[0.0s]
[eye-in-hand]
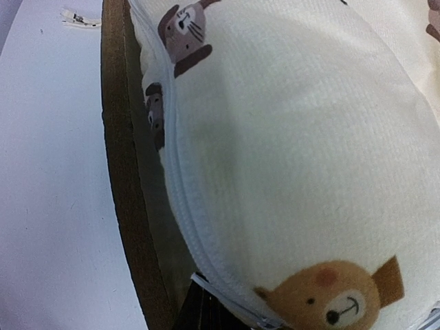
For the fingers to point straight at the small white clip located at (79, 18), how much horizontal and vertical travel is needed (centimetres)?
left by 20.1 centimeters, up by 16.7 centimeters
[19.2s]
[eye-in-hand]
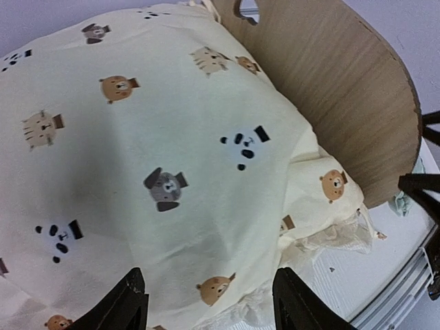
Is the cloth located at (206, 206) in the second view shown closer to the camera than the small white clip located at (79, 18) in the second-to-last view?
yep
